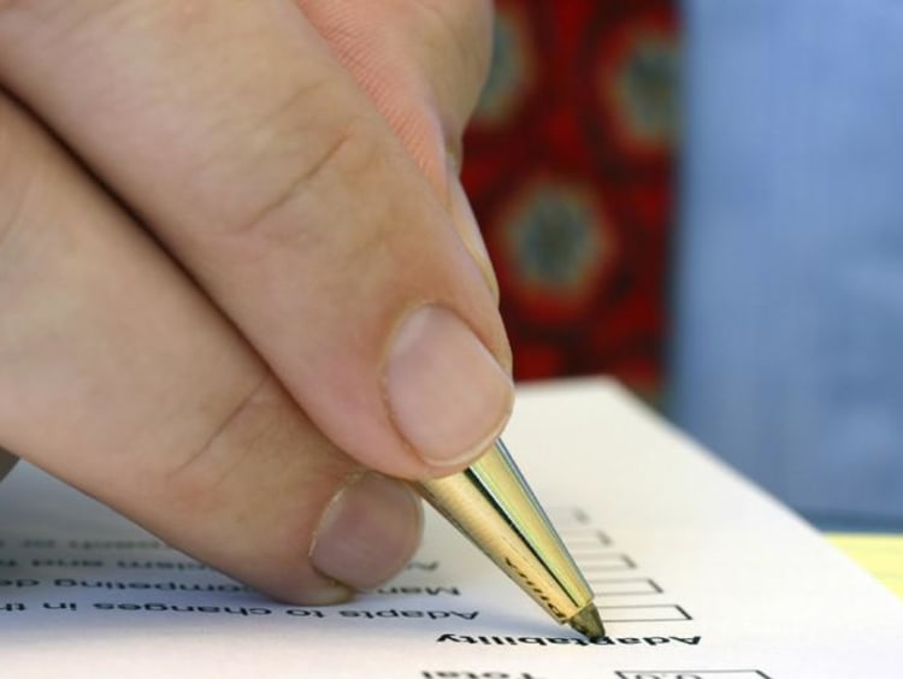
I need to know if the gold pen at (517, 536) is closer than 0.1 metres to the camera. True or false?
false
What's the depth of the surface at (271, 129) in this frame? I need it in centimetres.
16.0 centimetres
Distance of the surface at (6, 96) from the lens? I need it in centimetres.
16.1 centimetres
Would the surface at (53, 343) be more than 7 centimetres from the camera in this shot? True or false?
true
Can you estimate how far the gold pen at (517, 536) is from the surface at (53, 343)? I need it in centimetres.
4.2 centimetres
